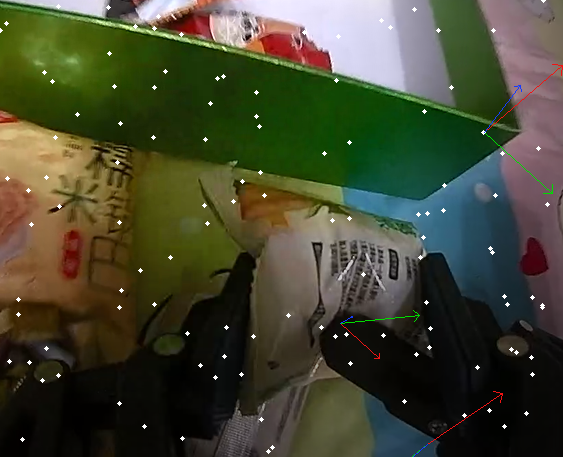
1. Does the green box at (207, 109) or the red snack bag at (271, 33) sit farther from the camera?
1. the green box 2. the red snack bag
2
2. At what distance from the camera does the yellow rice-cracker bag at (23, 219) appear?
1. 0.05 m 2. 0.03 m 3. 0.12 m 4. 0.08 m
3
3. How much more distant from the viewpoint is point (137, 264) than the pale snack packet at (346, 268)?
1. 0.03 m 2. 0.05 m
2
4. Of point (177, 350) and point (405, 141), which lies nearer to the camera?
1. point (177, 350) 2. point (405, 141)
1
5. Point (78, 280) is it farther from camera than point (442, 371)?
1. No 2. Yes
2
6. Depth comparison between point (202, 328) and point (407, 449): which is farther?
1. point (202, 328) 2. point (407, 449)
2
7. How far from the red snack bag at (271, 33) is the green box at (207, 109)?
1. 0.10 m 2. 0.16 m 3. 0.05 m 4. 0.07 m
4
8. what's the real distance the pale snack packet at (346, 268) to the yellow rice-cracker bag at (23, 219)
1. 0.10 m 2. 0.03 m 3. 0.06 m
1
